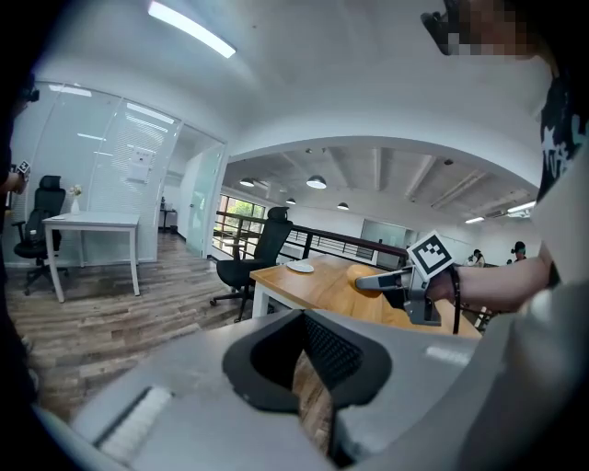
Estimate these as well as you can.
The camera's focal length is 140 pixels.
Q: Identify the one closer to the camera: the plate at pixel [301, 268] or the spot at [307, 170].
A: the plate at pixel [301, 268]
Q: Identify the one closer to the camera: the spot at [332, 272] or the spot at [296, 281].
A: the spot at [296, 281]
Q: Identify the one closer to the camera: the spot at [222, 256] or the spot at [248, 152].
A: the spot at [248, 152]
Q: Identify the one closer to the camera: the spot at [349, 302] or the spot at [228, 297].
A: the spot at [349, 302]
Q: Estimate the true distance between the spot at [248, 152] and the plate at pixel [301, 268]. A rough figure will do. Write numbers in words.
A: two hundred forty centimetres
